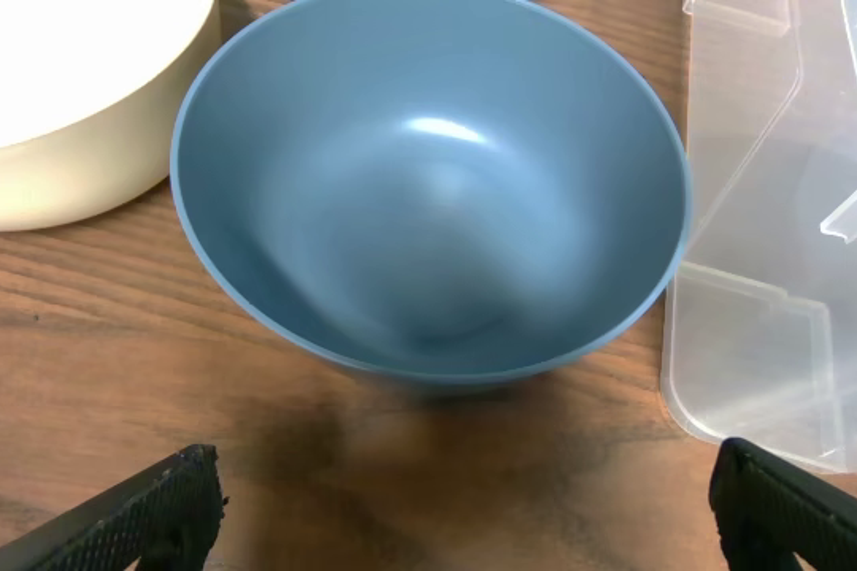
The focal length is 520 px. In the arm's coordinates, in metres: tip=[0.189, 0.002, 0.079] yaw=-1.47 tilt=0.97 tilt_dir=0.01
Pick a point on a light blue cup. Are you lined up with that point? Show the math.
Light blue cup: at (429, 172)
Going straight down, the gripper lands at: (415, 514)
Gap right in the image ≈ -0.001 m
Gap up in the image ≈ 0.146 m
Image right, in the arm's axes = (cos(yaw), sin(yaw)) = (cos(-1.47), sin(-1.47)) = (0.101, -0.995)
Image up, in the arm's axes = (-sin(yaw), cos(yaw)) = (0.995, 0.101)
Move = gap right × image right + gap up × image up = -0.001 × (0.101, -0.995) + 0.146 × (0.995, 0.101) = (0.145, 0.016) m
Goal = tip + move = (0.189, 0.002) + (0.145, 0.016) = (0.334, 0.018) m
Length of the move = √(0.145² + 0.016²) = 0.146 m
Lined up (within 0.02 m)? 0.146 ≥ 0.02, so no
